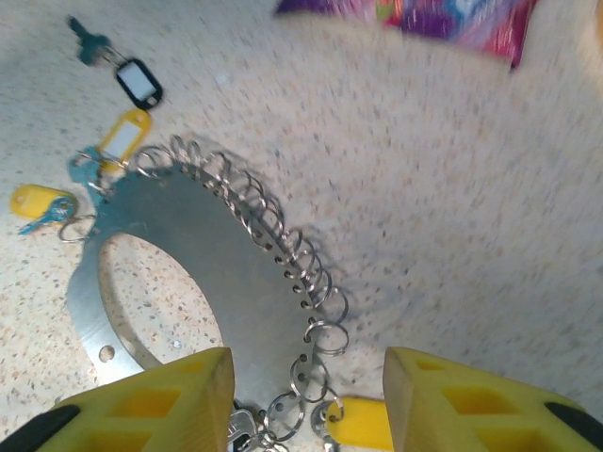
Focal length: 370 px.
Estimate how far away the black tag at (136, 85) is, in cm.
24.7
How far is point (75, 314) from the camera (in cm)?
21.9
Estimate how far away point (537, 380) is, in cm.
18.2
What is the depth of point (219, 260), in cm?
21.4
